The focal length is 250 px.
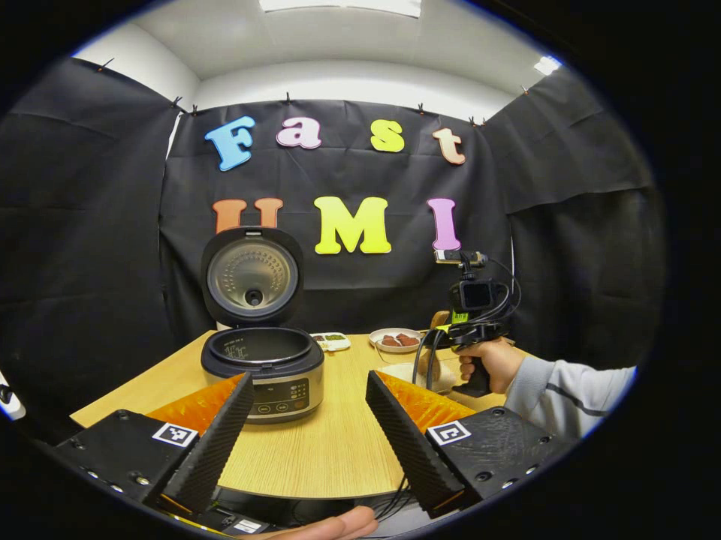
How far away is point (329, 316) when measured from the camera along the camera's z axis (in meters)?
1.028

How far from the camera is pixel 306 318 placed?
1.002 m

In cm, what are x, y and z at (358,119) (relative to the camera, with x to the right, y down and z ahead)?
(3.5, -90.1, 103.6)

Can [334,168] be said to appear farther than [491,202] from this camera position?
No

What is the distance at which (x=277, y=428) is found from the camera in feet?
1.028

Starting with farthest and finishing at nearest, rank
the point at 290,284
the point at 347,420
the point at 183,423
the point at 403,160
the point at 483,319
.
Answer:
the point at 403,160
the point at 290,284
the point at 347,420
the point at 483,319
the point at 183,423

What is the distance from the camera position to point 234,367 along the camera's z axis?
0.994 ft

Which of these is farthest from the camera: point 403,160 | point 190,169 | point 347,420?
point 403,160

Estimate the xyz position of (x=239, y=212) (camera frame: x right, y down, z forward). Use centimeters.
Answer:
(-52.5, -29.5, 92.9)

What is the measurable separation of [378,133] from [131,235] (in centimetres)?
128.7

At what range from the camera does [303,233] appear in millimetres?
1018

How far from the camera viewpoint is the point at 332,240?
1.047m

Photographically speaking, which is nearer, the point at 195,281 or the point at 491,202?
the point at 195,281

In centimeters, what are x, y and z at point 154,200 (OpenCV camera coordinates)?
(-88.4, -36.4, 71.8)

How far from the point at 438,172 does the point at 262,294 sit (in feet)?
3.668

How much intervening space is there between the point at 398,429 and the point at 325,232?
1.004 m

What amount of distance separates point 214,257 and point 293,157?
2.697 ft

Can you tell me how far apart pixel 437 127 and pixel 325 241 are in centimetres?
104.7

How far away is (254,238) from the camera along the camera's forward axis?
425 mm

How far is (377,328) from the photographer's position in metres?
1.084

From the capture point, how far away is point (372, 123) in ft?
3.467

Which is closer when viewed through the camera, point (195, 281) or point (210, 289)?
point (210, 289)

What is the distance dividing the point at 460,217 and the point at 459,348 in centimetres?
98.6
